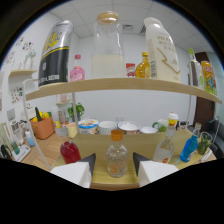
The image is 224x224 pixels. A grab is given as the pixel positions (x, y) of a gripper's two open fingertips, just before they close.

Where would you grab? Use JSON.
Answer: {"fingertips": [[101, 150], [133, 150]]}

